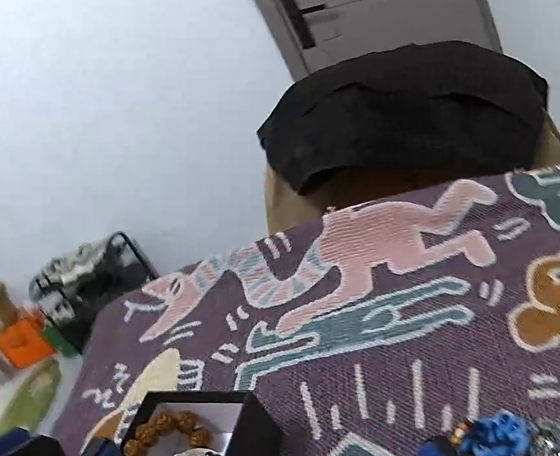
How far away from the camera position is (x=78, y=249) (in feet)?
5.852

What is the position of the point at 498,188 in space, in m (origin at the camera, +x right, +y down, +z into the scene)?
(0.242, -0.057, 0.408)

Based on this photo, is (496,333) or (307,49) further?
(307,49)

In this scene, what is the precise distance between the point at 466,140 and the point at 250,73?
119.6cm

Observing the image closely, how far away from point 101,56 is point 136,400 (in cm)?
159.4

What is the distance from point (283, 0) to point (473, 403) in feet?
5.094

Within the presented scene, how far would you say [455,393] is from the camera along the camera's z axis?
0.251 meters

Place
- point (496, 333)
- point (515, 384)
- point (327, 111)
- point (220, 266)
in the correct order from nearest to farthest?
point (515, 384)
point (496, 333)
point (220, 266)
point (327, 111)

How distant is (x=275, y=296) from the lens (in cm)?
44.2

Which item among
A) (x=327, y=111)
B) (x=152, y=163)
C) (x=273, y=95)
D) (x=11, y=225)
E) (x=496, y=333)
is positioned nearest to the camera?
(x=496, y=333)

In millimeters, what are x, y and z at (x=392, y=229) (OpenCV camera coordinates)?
(124, -2, 435)

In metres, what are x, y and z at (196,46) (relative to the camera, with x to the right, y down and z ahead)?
(-0.322, -0.761, 1.513)

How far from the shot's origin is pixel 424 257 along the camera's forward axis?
39.9 cm

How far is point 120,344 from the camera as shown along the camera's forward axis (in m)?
0.487

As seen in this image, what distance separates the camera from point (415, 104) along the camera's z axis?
595 mm

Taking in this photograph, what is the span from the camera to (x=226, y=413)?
278 millimetres

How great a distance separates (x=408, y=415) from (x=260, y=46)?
153.7 cm

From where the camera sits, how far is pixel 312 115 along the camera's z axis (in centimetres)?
64.1

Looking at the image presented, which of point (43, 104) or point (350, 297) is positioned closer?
point (350, 297)

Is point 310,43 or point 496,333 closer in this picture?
point 496,333

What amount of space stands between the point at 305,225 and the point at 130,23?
4.775ft

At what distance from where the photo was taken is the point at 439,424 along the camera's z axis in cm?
23.6

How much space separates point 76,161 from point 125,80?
0.463 meters
